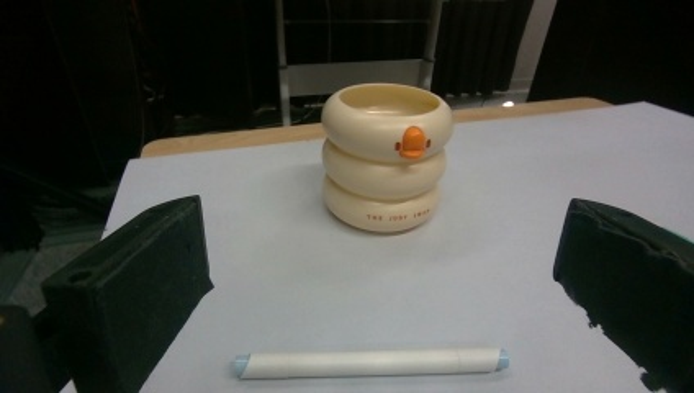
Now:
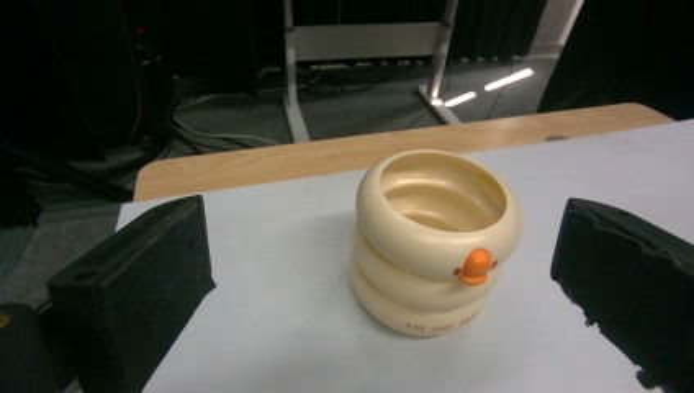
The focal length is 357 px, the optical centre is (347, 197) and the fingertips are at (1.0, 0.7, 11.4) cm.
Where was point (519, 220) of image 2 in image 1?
[450, 116]
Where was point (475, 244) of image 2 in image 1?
[409, 123]
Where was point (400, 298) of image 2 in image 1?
[359, 188]
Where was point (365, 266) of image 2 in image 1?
[331, 170]
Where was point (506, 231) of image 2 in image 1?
[437, 119]
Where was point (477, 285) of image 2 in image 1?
[418, 163]
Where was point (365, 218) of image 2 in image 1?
[328, 121]
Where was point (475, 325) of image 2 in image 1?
[431, 226]
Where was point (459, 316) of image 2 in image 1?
[412, 208]
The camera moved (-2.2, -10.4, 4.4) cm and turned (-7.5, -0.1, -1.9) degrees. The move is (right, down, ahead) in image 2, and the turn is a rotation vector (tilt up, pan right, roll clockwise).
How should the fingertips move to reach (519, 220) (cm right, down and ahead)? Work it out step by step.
In image 1: (450, 116)
Lens distortion: small
Corrected for the turn = (450, 116) rotated by (7.5, 0.1, 1.9) degrees = (458, 69)
Parallax in y = 69 - 220 = -151 px
Pixels from centre = 69 - 197 = -128 px
Depth = (focal length · move down - pixels from centre · move ahead) / parallax = (357 · (-10.4) - (-128) · 4.4) / (-151) = (-3712.8 - (-563.2)) / (-151) = -3149.6 / (-151) = 20.9 cm
Right of the camera = (x - centre x) · depth / focal length = (519 - 347) · 20.9 / 357 = 10.1 cm
Down from the camera = (y - centre y) · depth / focal length = (220 - 197) · 20.9 / 357 = 1.3 cm
Offset = (right, down, depth) - fingertips = (10.1, 1.3, 20.9) - (1.0, 0.7, 11.4) = (9.1, 0.6, 9.5) cm
Is that point where the fingertips would close? no
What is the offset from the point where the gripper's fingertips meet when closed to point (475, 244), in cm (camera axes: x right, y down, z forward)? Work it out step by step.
In image 1: (409, 123)
Lens distortion: small
Corrected for the turn = (409, 123) rotated by (7.5, 0.1, 1.9) degrees = (415, 75)
Parallax in y = 75 - 244 = -169 px
Pixels from centre = 75 - 197 = -122 px
Depth = (focal length · move down - pixels from centre · move ahead) / parallax = (357 · (-10.4) - (-122) · 4.4) / (-169) = (-3712.8 - (-536.8)) / (-169) = -3176 / (-169) = 18.8 cm
Right of the camera = (x - centre x) · depth / focal length = (475 - 347) · 18.8 / 357 = 6.7 cm
Down from the camera = (y - centre y) · depth / focal length = (244 - 197) · 18.8 / 357 = 2.5 cm
Offset = (right, down, depth) - fingertips = (6.7, 2.5, 18.8) - (1.0, 0.7, 11.4) = (5.7, 1.8, 7.4) cm
Is that point where the fingertips would close? no
